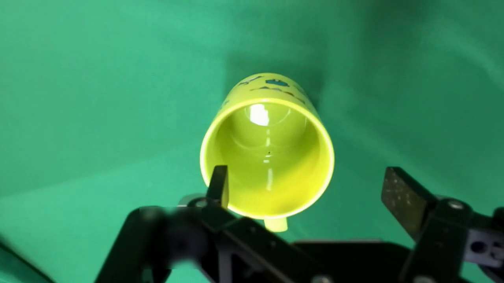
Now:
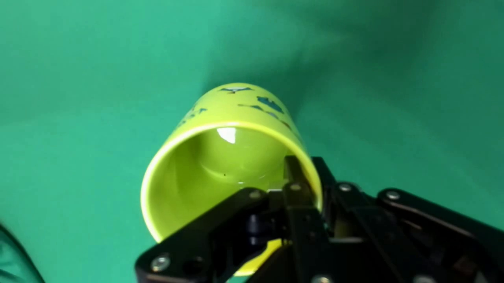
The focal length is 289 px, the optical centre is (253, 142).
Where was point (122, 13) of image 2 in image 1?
[140, 88]
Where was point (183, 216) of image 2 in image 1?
hidden
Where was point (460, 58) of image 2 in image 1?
[436, 104]
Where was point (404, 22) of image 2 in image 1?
[384, 78]
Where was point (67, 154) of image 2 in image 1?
[98, 206]
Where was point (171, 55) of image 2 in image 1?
[185, 119]
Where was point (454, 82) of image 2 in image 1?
[433, 123]
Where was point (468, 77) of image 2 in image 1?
[444, 118]
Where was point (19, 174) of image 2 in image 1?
[56, 226]
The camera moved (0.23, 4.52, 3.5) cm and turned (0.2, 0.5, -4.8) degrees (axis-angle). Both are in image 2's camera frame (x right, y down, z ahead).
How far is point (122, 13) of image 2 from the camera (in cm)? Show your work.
Same point in image 1: (140, 88)
Lens distortion: small
Corrected for the turn = (140, 88) rotated by (-0.2, -0.5, 4.8) degrees = (142, 79)
Disparity in y = 79 - 13 = 66 px
Pixels from centre = 79 - 142 = -63 px
Depth = (focal length * move down - pixels from centre * move ahead) / disparity = (289 * 4.52 - (-63) * 3.5) / 66 = (1306.28 - (-220.5)) / 66 = 1526.78 / 66 = 23.1 cm
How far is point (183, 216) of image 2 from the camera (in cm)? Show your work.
Same point in image 1: hidden, so can't triangulate
Depth: about 16.6 cm
